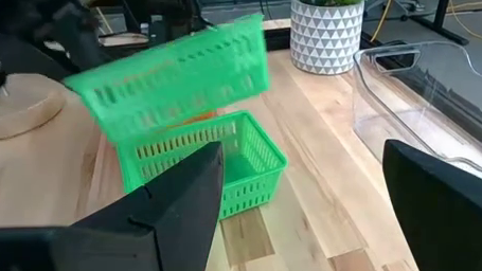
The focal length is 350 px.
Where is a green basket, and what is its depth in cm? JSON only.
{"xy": [184, 78], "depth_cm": 23.6}
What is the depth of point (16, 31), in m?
0.237
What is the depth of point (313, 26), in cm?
59.5
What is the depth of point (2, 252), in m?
0.035
